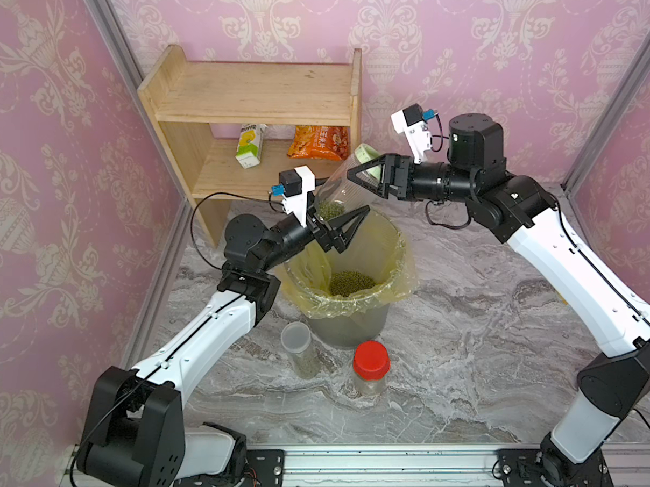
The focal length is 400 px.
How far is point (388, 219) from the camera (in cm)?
79.9
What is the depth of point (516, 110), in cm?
105.4
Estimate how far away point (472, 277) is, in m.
1.029
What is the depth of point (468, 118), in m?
0.542
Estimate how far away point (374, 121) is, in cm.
108.1
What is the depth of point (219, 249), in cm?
108.8
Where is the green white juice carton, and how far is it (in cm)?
(251, 136), 97.1 cm
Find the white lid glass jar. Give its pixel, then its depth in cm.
(296, 336), 74.4 cm
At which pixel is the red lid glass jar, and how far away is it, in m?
(372, 360), 0.761 m
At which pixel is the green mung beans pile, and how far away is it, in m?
(341, 283), 0.973 m
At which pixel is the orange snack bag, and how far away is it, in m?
(307, 142), 0.972 m
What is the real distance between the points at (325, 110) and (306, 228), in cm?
26.1
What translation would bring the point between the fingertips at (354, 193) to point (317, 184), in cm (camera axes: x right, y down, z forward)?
-6.4, -1.6, 0.5
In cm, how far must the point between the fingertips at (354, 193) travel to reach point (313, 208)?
8.0
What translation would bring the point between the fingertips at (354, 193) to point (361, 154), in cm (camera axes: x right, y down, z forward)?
1.1, -5.5, -6.6
